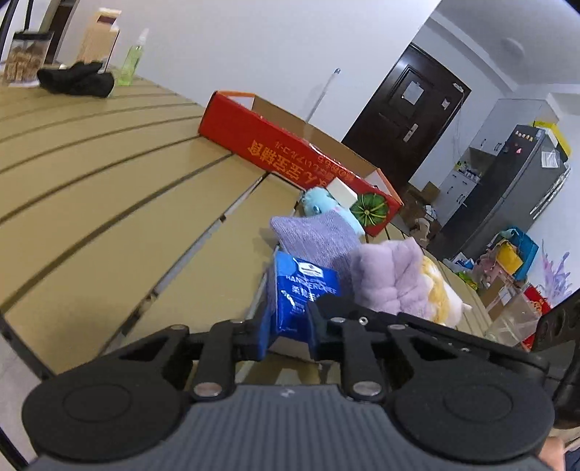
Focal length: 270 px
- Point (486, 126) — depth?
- ~2.95 m
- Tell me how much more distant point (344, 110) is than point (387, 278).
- ~1.27 m
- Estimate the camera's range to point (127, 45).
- ~1.40 m
